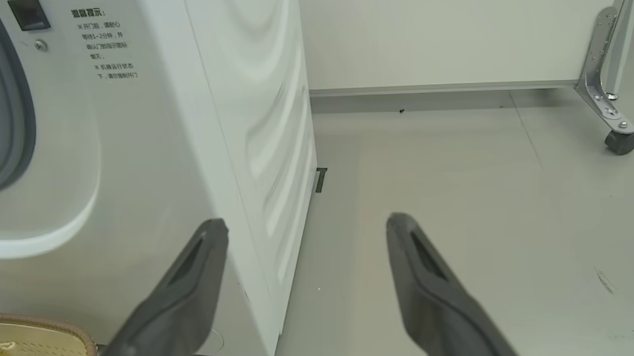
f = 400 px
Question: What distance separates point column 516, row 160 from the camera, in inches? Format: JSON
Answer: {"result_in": 32.3}

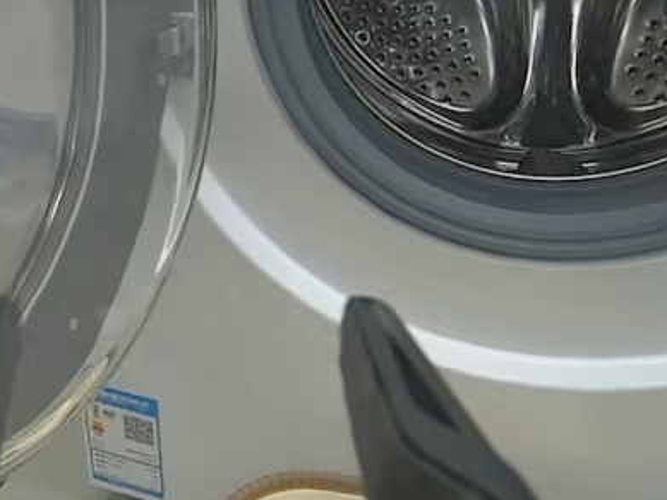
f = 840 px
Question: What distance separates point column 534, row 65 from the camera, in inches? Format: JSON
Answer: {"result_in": 31.2}

